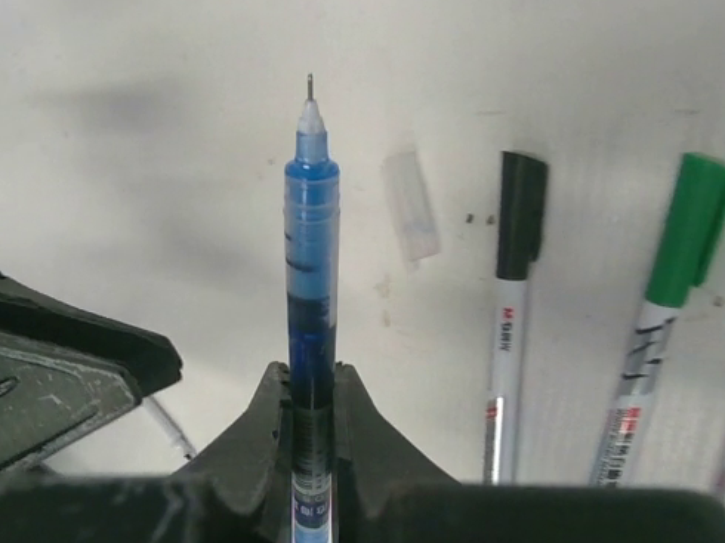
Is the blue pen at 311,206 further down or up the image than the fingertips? up
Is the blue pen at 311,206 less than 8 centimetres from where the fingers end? yes
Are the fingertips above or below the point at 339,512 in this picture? above
